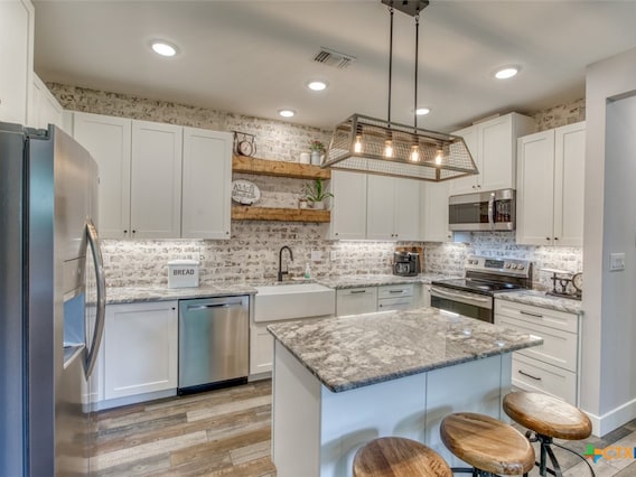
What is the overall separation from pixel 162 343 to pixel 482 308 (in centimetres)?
303

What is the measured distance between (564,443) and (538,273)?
1662mm

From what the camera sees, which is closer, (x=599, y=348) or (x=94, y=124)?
(x=599, y=348)

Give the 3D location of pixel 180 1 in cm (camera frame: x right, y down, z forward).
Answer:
(-79, -137, 191)

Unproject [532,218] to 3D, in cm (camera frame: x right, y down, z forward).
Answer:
(212, -19, 324)

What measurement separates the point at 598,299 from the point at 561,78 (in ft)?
5.95

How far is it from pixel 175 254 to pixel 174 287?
1.30ft

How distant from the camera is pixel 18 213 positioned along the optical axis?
3.78 ft

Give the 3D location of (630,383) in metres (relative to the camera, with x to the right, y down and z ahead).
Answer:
(2.54, 1.18, 2.65)

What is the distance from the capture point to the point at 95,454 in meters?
1.96

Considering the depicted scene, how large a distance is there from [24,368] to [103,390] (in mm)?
1866

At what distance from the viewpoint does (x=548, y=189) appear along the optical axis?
3.10 m

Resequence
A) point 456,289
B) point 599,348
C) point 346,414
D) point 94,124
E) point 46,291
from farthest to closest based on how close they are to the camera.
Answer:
point 456,289 > point 94,124 > point 599,348 > point 346,414 > point 46,291

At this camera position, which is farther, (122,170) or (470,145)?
(470,145)

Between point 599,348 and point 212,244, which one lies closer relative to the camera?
point 599,348

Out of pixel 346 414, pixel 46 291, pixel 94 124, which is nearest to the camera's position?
pixel 46 291

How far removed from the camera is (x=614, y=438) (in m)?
2.40

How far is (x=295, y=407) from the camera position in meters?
1.67

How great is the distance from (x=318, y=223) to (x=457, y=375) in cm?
270

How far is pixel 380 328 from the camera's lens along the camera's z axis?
1.95 m

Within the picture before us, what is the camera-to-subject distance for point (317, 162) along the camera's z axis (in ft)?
12.8

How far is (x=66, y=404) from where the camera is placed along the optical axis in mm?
1340

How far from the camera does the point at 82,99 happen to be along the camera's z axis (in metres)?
3.06
